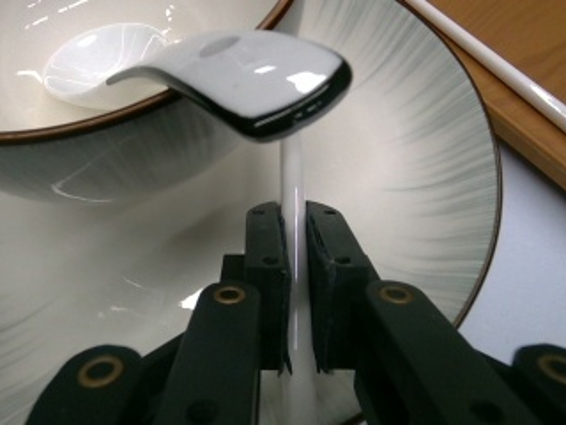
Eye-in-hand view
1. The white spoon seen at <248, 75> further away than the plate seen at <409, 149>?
No
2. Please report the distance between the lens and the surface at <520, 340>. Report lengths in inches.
~4.8 inches
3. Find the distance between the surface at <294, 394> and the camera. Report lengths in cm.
~7.8 centimeters
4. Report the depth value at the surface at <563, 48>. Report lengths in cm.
~17.1 centimeters
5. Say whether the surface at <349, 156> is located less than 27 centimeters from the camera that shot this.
Yes
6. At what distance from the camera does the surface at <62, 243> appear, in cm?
~12.1 centimeters
